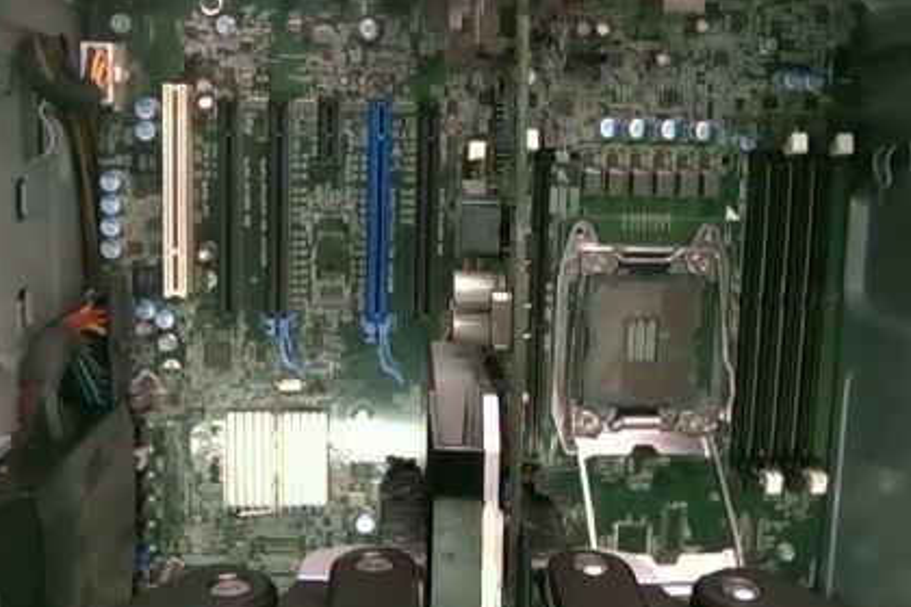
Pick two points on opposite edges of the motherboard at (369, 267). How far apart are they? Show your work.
Physical size ≈ 31.2 cm
Opposite edges: (105, 267), (833, 267)
Size in pixels = 833 - 105 = 728 px
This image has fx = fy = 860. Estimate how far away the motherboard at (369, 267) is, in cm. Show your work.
Depth = focal length * physical size / size in pixels = 860 * 31.2 / 728 = 36.9 cm
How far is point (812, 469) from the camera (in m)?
0.372
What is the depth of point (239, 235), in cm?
35.5
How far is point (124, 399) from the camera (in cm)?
34.5
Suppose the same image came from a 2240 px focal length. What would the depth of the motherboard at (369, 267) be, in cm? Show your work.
Depth = focal length * physical size / size in pixels = 2240 * 31.2 / 728 = 96.0 cm
